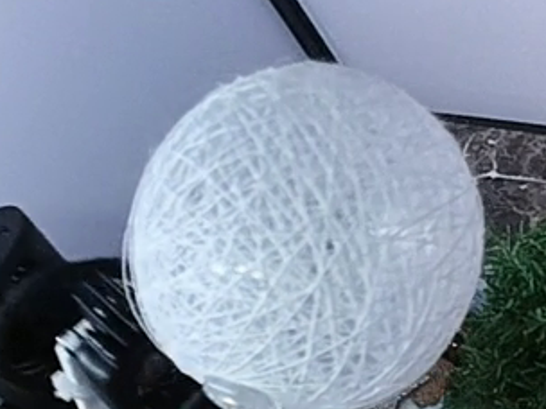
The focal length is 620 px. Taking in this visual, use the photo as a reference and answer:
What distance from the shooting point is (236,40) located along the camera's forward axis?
1.001m

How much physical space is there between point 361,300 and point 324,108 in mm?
28

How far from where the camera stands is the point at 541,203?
697 millimetres

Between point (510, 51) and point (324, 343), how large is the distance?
77.0 centimetres

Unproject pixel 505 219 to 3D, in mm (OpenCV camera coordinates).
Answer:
(283, 19, 715)

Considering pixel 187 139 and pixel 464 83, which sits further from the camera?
pixel 464 83

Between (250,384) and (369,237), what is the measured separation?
0.028 m

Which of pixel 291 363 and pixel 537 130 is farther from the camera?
pixel 537 130

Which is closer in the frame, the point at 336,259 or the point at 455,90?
the point at 336,259

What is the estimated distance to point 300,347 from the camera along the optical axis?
0.086 m

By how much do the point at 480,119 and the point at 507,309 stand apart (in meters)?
0.638

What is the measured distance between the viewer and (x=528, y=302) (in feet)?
0.986

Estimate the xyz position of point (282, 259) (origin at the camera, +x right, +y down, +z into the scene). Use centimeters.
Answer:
(0.1, 0.8, 8.6)

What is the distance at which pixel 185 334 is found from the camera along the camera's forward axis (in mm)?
92

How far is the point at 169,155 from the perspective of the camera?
0.093 meters

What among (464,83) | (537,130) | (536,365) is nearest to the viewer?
(536,365)

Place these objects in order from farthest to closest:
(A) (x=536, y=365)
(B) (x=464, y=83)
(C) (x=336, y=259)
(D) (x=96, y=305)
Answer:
(B) (x=464, y=83)
(A) (x=536, y=365)
(D) (x=96, y=305)
(C) (x=336, y=259)

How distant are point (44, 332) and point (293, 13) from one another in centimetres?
88.3

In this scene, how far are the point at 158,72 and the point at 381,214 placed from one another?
89.9 centimetres

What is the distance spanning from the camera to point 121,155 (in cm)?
92.5

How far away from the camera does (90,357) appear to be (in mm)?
160

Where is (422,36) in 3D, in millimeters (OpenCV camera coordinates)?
(221, -247, 866)

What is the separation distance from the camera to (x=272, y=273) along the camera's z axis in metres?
0.086
